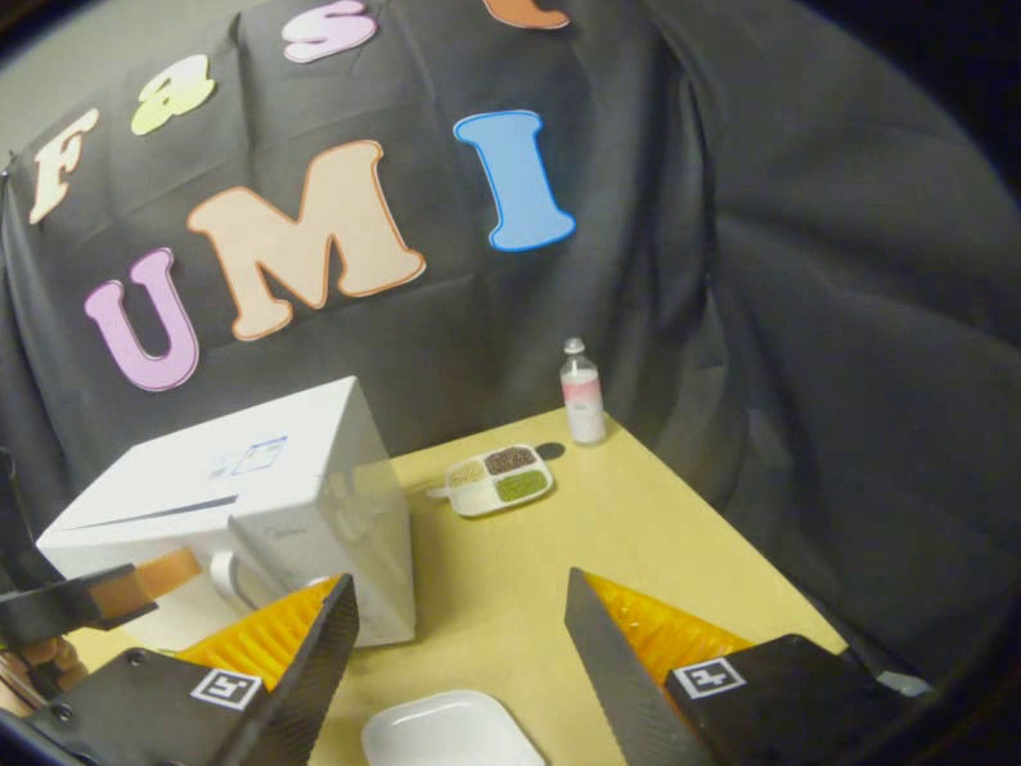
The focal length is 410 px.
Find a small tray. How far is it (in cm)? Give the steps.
Position in the image: (500, 478)
Endpoints: (434, 496), (546, 466)
Apparent size = √((546 - 434)² + (496 - 466)²) = 116 px
Actual size ≈ 18.0 cm
Distance = focal length × actual size / apparent size = 410 × 18.0 / 116 = 63.6 cm
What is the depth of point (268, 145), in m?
0.529
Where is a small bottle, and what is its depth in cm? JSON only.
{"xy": [581, 378], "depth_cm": 60.1}
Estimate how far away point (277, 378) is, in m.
0.713
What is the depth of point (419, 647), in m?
0.370
